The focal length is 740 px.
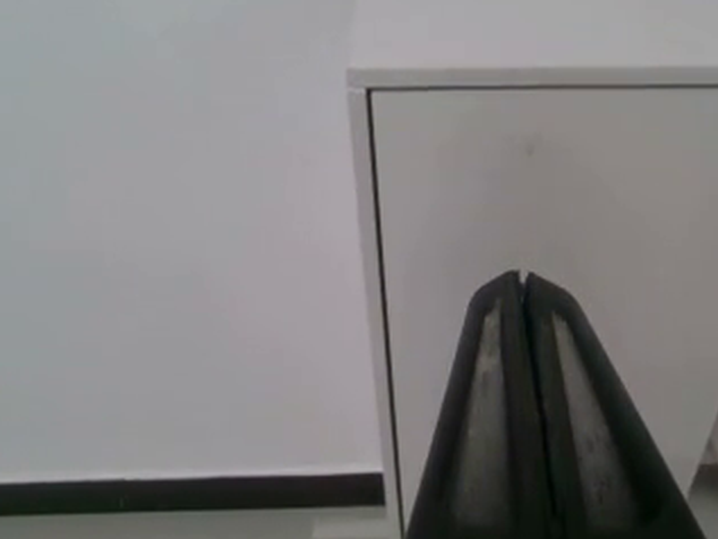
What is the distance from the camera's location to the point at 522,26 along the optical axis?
0.41 m

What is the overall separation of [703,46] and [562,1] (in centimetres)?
9.2

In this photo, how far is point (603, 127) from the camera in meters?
0.39

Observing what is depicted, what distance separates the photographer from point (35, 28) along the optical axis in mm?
693

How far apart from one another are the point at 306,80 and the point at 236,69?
0.203ft

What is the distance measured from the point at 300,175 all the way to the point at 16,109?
0.26 m

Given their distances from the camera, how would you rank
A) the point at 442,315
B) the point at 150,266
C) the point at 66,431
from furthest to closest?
the point at 66,431 → the point at 150,266 → the point at 442,315

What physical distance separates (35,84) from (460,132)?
48.4 cm

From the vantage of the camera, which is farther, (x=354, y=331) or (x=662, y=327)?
(x=354, y=331)

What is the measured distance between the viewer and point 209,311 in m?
0.88

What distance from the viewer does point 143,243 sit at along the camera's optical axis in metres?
0.82

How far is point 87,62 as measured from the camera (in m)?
0.71

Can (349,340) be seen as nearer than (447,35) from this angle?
No

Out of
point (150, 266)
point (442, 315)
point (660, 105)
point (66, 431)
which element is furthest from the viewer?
point (66, 431)

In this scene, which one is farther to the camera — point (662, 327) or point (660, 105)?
point (662, 327)

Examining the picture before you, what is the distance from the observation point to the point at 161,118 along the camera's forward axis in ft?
2.41

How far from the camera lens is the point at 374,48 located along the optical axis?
1.284 feet

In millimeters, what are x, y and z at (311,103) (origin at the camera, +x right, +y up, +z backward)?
(-41, 151, -708)

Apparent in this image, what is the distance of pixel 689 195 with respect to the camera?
41.3 centimetres

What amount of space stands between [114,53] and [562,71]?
46.2cm

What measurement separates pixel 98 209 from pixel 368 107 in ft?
1.63

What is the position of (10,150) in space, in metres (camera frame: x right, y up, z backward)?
(-0.326, 0.110, -0.767)

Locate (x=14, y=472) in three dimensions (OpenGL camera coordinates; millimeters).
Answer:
(-473, -284, -1084)
